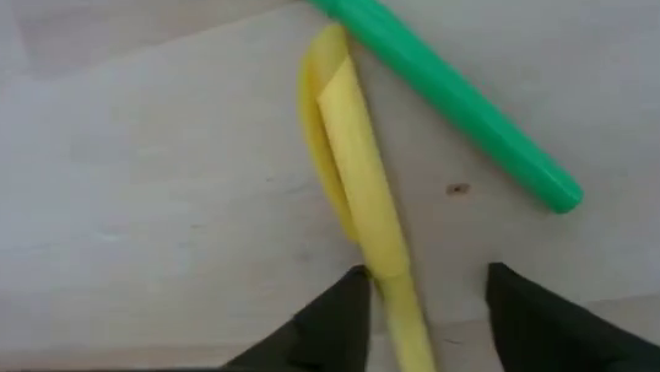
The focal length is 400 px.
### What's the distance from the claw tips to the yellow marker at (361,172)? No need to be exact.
0.03 m

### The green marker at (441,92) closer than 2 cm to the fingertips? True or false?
False

